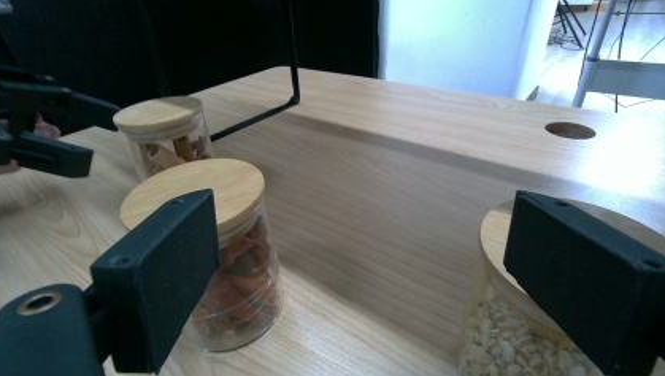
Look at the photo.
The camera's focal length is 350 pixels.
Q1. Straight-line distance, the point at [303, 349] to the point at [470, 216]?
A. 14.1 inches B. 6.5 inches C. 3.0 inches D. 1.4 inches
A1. B

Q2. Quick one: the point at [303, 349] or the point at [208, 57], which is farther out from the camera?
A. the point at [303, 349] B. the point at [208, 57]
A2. B

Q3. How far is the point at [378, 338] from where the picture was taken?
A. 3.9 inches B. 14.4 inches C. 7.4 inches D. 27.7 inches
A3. C

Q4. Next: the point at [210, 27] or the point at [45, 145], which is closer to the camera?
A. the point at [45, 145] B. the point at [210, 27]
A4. A

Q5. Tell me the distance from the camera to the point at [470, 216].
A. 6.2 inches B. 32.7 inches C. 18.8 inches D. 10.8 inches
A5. D

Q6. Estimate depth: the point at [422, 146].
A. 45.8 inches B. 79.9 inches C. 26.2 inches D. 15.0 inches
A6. D

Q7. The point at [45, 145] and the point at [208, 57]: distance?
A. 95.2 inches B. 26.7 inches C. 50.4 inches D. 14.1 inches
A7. C

